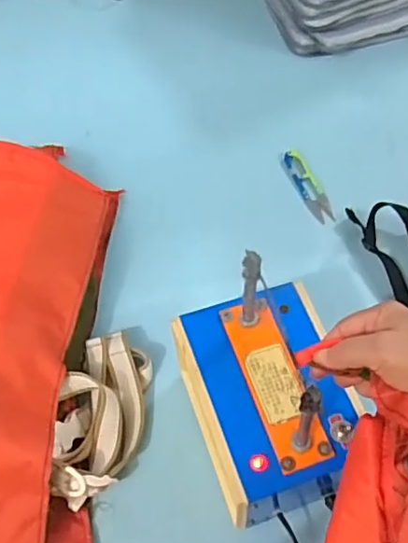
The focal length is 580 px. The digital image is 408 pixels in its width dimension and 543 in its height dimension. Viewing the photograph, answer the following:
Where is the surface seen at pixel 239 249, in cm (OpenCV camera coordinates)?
(4.4, -2.4, 70.4)

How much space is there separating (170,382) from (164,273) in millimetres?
140

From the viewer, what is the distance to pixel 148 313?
0.658 metres

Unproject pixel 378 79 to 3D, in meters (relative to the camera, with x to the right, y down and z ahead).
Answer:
(0.246, -0.265, 0.829)

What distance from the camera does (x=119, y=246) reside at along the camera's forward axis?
0.709 metres

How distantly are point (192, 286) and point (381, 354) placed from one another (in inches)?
13.82

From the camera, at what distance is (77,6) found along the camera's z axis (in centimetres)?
94.7

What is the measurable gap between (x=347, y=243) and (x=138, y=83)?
15.48 inches

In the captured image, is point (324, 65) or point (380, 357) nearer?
point (380, 357)

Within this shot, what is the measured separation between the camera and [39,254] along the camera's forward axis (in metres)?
0.614

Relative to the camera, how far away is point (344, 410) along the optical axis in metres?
0.462

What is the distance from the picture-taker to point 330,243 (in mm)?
695

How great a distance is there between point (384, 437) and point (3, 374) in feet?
1.109

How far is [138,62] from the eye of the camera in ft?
2.929

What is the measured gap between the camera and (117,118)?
84.6 centimetres

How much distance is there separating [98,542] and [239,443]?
181 mm

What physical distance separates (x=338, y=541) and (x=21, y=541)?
276 millimetres

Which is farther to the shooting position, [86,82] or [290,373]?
[86,82]

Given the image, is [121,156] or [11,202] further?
[121,156]

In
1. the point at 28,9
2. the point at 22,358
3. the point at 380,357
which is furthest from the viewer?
the point at 28,9

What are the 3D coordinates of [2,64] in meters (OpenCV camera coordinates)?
(-0.279, -0.284, 0.893)

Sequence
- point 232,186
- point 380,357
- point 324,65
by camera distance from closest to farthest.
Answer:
1. point 380,357
2. point 232,186
3. point 324,65

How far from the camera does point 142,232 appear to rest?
0.722 m
